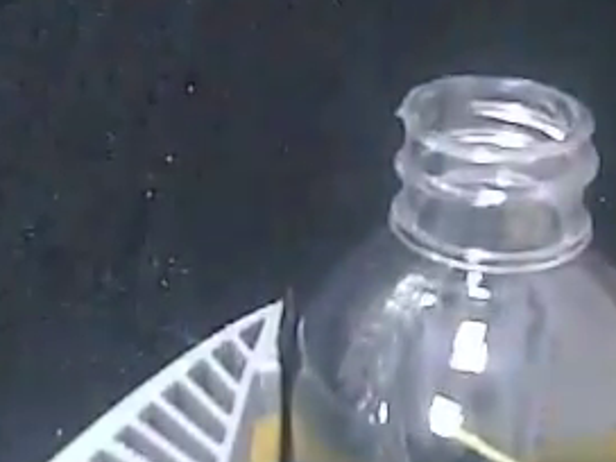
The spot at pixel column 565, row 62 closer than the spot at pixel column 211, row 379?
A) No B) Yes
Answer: A
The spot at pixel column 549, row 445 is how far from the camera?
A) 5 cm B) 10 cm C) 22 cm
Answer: B
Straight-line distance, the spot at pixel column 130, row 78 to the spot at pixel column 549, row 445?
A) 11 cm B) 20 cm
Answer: A
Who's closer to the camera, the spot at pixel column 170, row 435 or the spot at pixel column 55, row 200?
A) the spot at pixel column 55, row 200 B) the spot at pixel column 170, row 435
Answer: B
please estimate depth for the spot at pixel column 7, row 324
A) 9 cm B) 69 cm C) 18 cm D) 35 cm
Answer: C
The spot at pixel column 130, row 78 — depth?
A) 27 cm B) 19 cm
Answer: B
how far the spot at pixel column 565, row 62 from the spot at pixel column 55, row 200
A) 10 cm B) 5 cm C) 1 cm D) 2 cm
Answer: A
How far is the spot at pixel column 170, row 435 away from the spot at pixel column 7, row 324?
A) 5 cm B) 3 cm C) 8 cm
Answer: C
